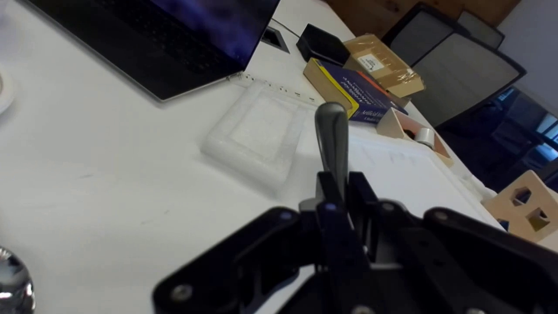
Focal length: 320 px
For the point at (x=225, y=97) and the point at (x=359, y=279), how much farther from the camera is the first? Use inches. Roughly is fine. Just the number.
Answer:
18
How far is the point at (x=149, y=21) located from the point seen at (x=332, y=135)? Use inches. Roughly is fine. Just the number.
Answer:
22
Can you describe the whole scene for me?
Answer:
A black gripper reaches over a white table, with a shiny metal utensil-like piece sticking up between its jaws. An open laptop, a translucent white container and several boxes sit on the table. Dark office-style chairs stand in the background.
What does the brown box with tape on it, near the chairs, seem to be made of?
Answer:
It looks like cardboard.
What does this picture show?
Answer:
It shows a black gripper with a shiny metal piece between its jaws above a white table that also holds a laptop and some boxes.
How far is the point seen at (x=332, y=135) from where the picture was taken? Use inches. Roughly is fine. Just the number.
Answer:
7
